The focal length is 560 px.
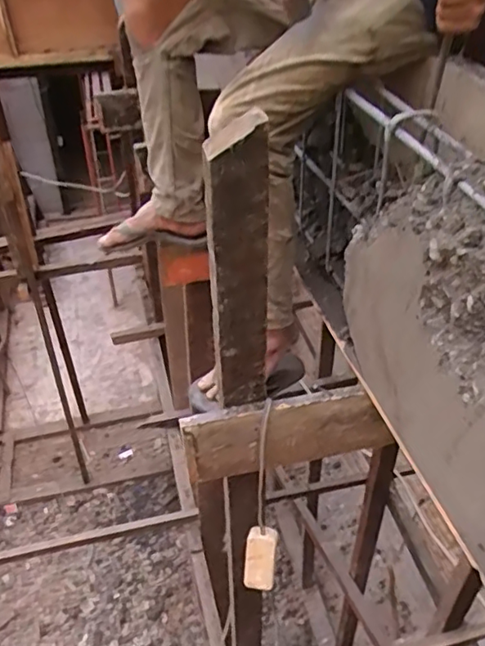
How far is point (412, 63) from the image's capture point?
84.9cm

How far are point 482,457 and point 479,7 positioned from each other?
0.551m

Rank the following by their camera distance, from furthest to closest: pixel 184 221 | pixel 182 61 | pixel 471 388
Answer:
1. pixel 184 221
2. pixel 182 61
3. pixel 471 388

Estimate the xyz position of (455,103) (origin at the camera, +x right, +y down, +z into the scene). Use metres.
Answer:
(0.313, -0.323, 0.835)

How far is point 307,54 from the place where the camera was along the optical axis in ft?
2.705

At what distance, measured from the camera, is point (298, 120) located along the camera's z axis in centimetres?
85.3

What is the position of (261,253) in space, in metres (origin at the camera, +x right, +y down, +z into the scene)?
(0.023, -0.086, 0.698)

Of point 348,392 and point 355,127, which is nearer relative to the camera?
point 348,392

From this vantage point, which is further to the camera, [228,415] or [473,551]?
[228,415]

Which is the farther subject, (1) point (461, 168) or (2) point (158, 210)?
(2) point (158, 210)

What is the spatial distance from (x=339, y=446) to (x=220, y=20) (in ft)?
2.418

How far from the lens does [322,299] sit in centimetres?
105.8

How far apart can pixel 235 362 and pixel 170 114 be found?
51.3 cm

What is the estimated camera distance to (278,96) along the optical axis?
814mm

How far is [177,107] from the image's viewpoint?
3.415ft

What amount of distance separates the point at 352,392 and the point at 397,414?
0.101 m

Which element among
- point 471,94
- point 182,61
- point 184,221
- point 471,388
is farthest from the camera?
point 184,221

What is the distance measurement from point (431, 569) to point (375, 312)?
1.523 m

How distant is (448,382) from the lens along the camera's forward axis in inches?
25.73

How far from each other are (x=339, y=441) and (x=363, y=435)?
41 millimetres

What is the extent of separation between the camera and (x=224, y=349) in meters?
0.795

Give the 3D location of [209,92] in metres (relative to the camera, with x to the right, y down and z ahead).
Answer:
(-0.063, -0.441, 1.096)

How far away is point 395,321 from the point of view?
756mm
